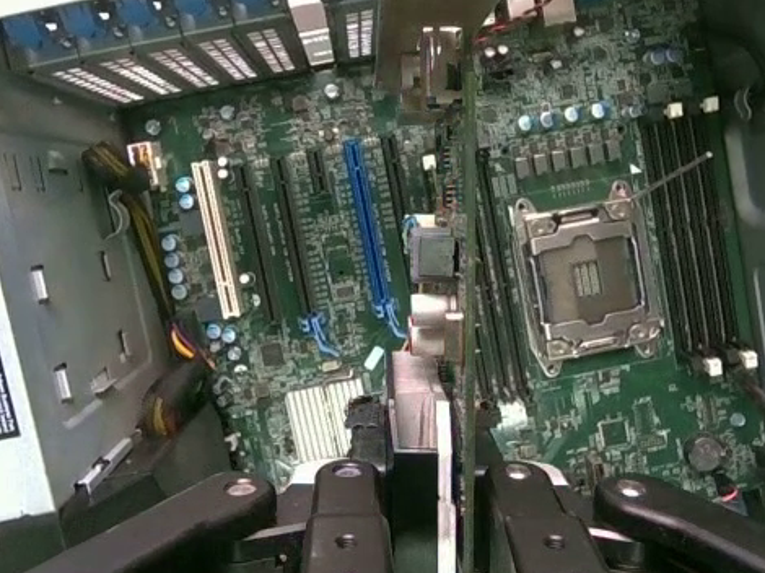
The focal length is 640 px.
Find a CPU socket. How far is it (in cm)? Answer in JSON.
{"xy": [585, 262], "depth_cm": 36.1}
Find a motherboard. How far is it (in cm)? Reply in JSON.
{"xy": [298, 196], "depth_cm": 35.5}
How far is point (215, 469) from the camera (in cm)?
32.0
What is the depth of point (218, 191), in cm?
34.9
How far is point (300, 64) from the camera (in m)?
0.331
